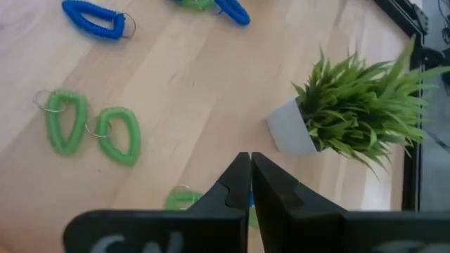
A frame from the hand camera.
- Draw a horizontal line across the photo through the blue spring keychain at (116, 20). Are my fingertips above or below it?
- In the photo, the fingertips are below the blue spring keychain at (116, 20).
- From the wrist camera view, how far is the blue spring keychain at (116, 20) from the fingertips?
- My estimate: 221 millimetres.
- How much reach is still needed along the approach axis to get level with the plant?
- 90 millimetres in the pointing direction.
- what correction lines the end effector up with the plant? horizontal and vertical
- Move the gripper 104 millimetres right and 4 millimetres up.
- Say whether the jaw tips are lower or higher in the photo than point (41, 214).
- The jaw tips are higher in the photo.
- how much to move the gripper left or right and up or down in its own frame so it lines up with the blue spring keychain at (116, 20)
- The in-plane displacement from the gripper axis to the blue spring keychain at (116, 20) amounts to 124 millimetres left and 76 millimetres up.
